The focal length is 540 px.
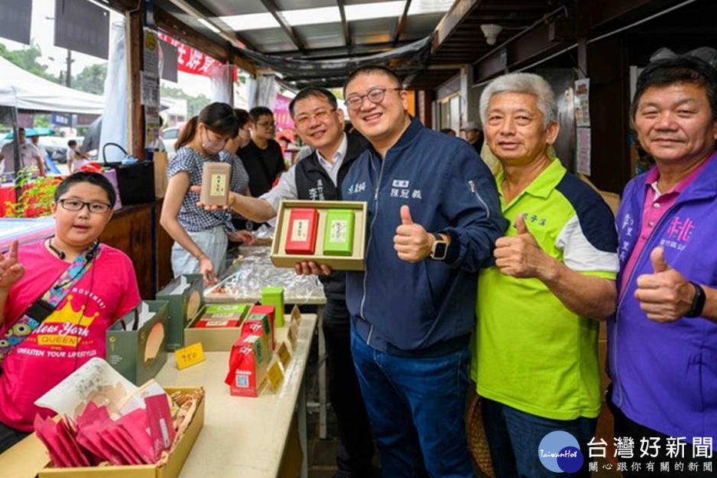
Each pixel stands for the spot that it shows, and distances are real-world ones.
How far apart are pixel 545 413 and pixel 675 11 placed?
3.28m

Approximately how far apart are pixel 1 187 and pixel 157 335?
2.02m

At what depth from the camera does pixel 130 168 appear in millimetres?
3717

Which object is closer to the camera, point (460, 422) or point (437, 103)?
point (460, 422)

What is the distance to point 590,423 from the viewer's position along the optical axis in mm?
1495

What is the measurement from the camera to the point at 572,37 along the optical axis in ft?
13.1

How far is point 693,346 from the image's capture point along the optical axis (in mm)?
1288

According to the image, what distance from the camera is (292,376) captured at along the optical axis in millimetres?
1771

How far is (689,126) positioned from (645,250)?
32 cm

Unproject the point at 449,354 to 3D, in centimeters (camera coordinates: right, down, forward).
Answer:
(27, 35, 163)

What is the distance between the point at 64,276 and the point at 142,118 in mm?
2843

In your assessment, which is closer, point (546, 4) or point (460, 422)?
point (460, 422)

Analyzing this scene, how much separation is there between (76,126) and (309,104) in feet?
34.1

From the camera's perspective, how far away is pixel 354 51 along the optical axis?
785 cm

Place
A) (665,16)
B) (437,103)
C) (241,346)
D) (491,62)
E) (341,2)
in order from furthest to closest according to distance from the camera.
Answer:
(437,103) → (491,62) → (341,2) → (665,16) → (241,346)

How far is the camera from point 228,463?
127 cm

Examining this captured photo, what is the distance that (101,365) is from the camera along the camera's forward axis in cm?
137

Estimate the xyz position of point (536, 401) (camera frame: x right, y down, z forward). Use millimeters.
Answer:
(482, 441, 1468)

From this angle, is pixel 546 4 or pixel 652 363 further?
pixel 546 4

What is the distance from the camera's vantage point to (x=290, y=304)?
9.17 ft

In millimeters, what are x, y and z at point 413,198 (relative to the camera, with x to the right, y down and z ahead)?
(165, -122, 1638)

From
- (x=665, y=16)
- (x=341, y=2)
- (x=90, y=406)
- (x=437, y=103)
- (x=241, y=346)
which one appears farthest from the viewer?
(x=437, y=103)

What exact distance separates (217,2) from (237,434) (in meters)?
4.38
